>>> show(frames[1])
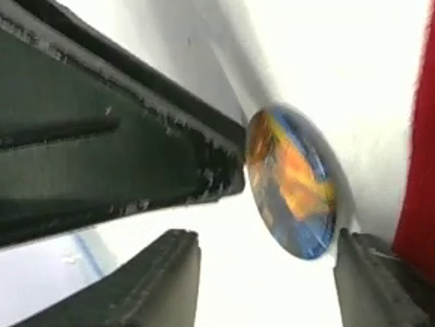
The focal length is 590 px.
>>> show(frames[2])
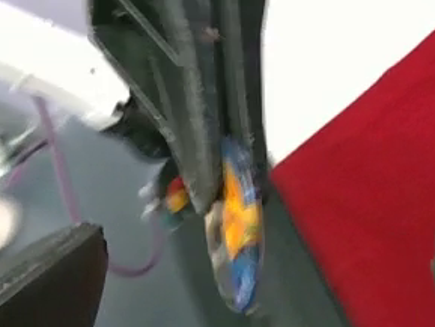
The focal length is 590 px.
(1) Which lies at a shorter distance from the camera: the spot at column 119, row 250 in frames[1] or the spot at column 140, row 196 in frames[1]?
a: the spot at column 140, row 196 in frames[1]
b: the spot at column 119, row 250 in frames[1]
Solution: a
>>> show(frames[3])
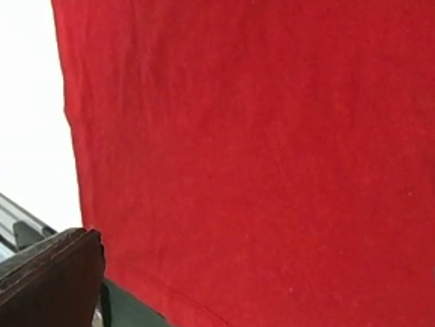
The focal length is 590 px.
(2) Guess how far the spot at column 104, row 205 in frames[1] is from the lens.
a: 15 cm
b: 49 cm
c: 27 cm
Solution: a
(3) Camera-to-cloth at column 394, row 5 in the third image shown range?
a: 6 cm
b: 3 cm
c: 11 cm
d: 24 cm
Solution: d
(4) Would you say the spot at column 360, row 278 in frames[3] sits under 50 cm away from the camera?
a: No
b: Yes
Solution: b
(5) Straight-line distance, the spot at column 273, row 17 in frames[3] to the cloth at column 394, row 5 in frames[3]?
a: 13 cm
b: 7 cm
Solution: b
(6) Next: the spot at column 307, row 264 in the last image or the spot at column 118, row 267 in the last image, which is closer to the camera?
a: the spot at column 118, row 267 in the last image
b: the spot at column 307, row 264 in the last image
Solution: b
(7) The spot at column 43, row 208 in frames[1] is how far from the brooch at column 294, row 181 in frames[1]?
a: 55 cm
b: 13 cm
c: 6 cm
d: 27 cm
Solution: c
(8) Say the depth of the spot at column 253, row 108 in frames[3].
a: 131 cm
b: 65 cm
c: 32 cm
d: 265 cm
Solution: c
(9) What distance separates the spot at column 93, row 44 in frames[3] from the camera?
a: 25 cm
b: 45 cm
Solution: b
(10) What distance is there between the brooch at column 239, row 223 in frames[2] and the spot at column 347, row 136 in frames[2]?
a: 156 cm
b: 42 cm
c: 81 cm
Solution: b
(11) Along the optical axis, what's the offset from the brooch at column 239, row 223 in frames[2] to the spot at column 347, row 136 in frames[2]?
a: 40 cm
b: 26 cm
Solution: a
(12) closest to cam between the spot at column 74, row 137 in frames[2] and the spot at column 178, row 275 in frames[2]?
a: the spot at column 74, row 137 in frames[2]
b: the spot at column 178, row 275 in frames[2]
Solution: b
